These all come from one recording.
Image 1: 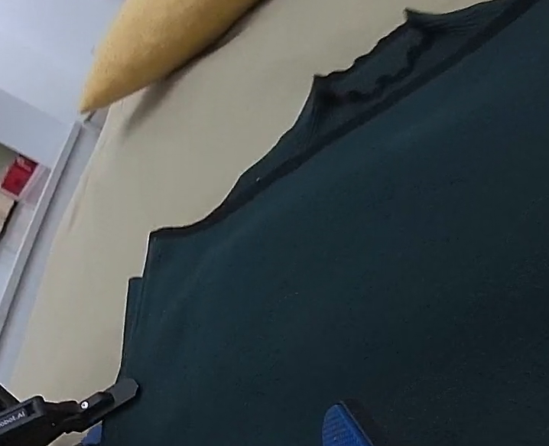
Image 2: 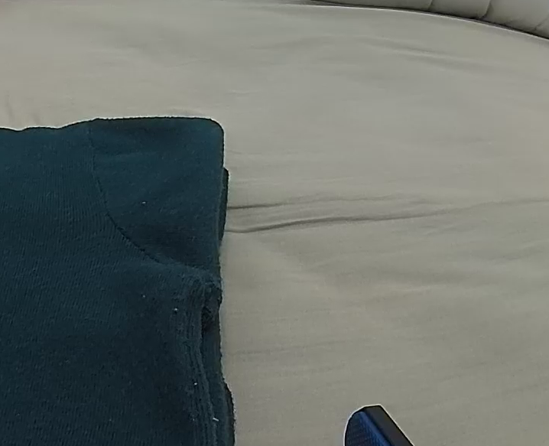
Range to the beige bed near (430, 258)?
269 mm
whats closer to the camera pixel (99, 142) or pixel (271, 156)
pixel (99, 142)
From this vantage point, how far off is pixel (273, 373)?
202 mm
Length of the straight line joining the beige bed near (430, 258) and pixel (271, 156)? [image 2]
126 mm
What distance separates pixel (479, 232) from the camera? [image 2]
293 mm
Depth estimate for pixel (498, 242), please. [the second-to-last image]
184 mm
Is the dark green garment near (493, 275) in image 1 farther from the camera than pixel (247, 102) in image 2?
no
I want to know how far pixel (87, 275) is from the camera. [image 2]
180 mm
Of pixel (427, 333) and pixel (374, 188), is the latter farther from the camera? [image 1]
yes
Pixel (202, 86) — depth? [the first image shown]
611 mm
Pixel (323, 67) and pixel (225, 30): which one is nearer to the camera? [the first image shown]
pixel (323, 67)
